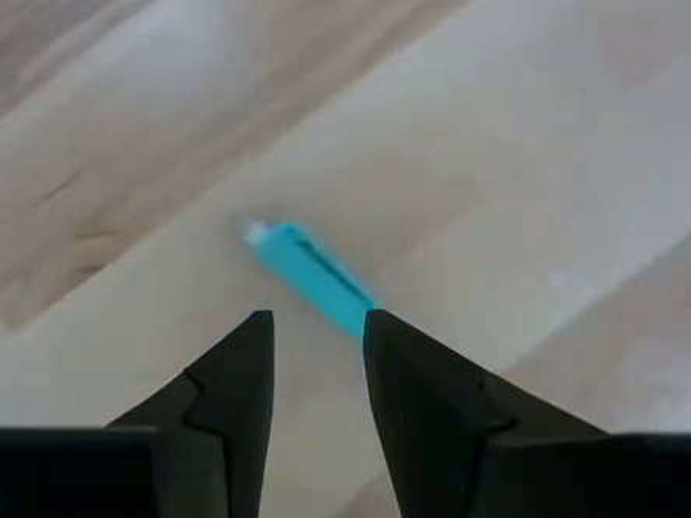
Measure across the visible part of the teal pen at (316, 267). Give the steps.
True size ≈ 1.3 cm
Opposite edges: (296, 291), (330, 252)
Apparent size = √((330 − 296)² + (291 − 252)²) = 52 px
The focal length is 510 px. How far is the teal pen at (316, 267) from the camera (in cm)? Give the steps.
Depth = focal length × true size ÷ apparent size = 510 × 1.3 ÷ 52 = 12.8 cm
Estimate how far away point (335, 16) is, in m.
0.125
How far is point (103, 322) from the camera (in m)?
0.131
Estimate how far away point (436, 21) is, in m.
0.127
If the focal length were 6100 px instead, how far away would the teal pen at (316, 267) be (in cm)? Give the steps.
Depth = focal length × true size ÷ apparent size = 6100 × 1.3 ÷ 52 = 152.5 cm
